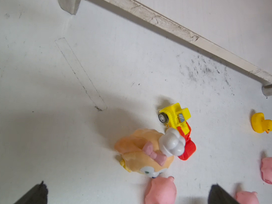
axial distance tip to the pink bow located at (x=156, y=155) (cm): 4.6
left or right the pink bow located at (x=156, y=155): right
